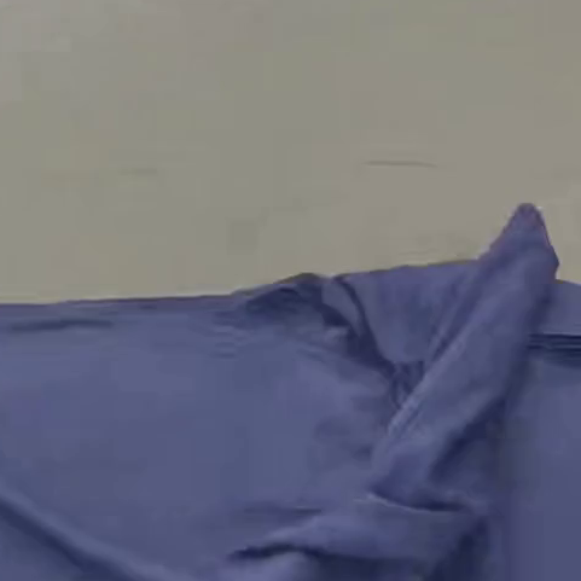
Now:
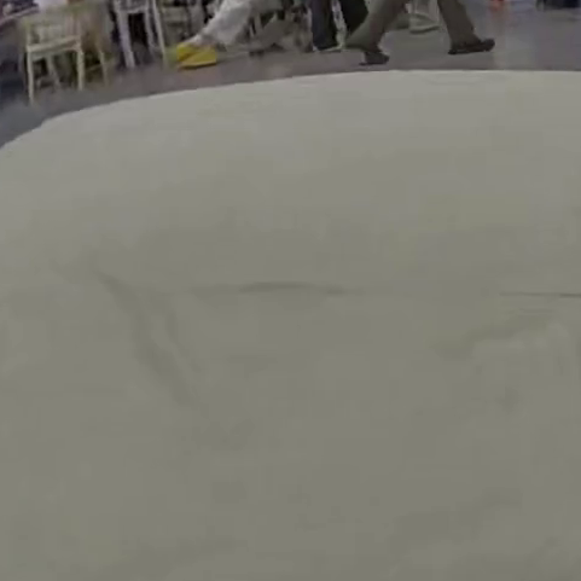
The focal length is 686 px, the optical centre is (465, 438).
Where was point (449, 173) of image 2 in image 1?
[301, 33]
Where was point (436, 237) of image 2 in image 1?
[258, 100]
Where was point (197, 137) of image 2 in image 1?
[64, 15]
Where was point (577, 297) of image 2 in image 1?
[394, 160]
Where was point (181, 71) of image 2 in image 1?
out of view
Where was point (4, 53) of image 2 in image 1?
out of view
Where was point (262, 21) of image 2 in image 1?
out of view
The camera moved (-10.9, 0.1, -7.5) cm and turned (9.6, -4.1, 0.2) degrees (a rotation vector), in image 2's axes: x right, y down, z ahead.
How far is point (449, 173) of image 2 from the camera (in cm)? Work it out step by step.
Match in image 1: (301, 33)
Lens distortion: too large to triangulate
Estimated depth ≈ 78.2 cm
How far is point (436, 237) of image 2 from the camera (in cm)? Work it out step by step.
Match in image 1: (258, 100)
Lens distortion: too large to triangulate
Estimated depth ≈ 64.6 cm
